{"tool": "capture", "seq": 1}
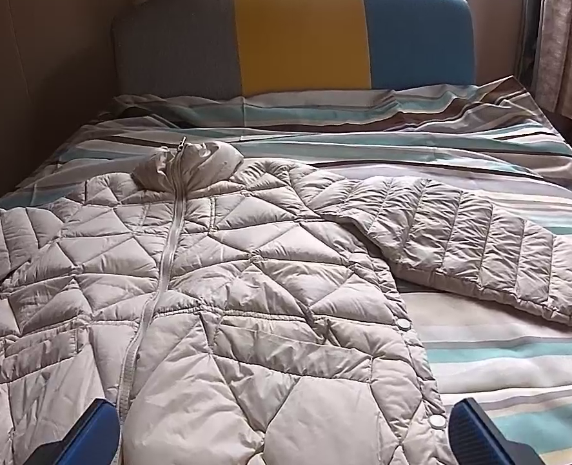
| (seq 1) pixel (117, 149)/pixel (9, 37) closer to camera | Pixel (117, 149). |
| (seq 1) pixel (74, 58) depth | 131.5 cm. |
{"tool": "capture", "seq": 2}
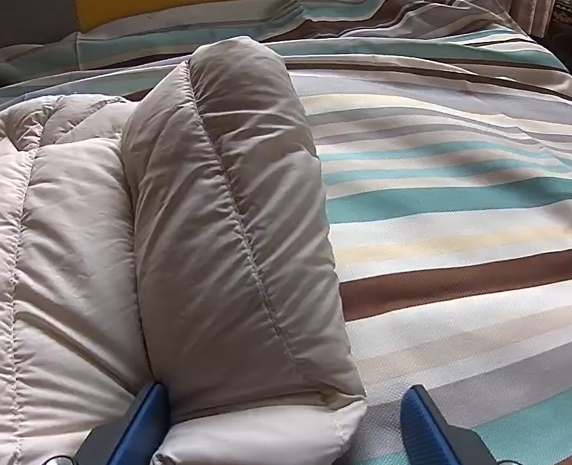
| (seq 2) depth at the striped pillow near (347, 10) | 72.7 cm. |
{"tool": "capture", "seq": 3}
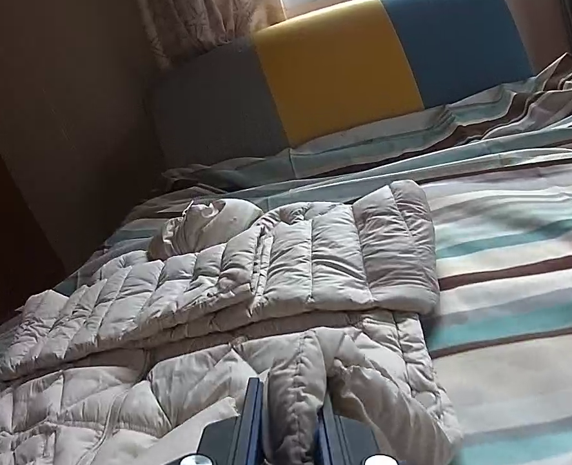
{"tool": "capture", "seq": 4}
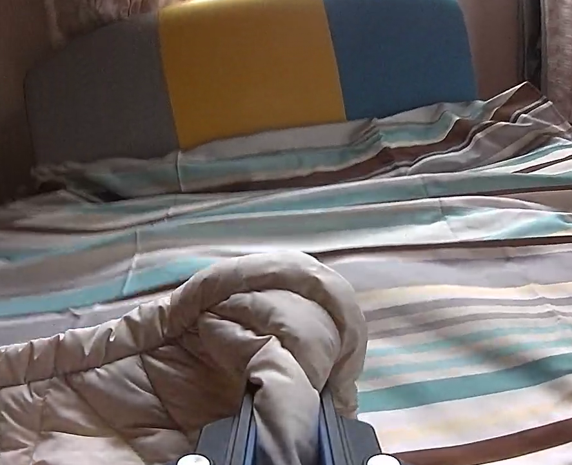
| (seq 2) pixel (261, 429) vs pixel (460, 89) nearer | Pixel (261, 429). |
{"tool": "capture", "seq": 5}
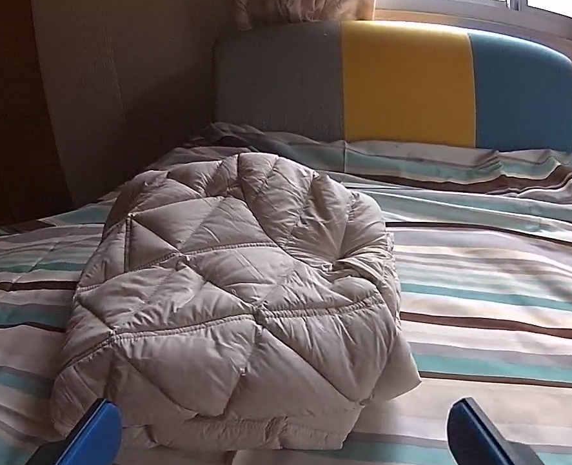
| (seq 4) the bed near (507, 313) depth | 27.6 cm. |
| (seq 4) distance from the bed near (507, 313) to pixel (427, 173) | 45.2 cm. |
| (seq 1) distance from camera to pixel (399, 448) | 23.8 cm. |
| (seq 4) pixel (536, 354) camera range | 24.0 cm. |
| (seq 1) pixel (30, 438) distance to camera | 23.2 cm. |
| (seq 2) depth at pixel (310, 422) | 9.3 cm. |
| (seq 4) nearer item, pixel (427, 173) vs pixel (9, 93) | Pixel (427, 173). |
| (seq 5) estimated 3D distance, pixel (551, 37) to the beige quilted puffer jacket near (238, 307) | 154.2 cm. |
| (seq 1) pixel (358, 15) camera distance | 106.0 cm. |
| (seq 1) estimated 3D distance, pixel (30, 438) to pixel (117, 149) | 78.6 cm. |
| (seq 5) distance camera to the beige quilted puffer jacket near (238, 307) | 27.8 cm. |
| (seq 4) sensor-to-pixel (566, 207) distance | 52.9 cm. |
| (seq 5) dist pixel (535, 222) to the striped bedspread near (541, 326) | 38.1 cm. |
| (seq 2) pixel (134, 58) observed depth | 64.4 cm. |
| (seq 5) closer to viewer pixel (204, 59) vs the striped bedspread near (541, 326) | The striped bedspread near (541, 326). |
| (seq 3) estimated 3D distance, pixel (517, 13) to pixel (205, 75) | 109.1 cm. |
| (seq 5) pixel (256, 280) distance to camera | 30.2 cm. |
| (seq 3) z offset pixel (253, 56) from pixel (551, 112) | 30.2 cm. |
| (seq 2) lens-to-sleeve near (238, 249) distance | 11.2 cm. |
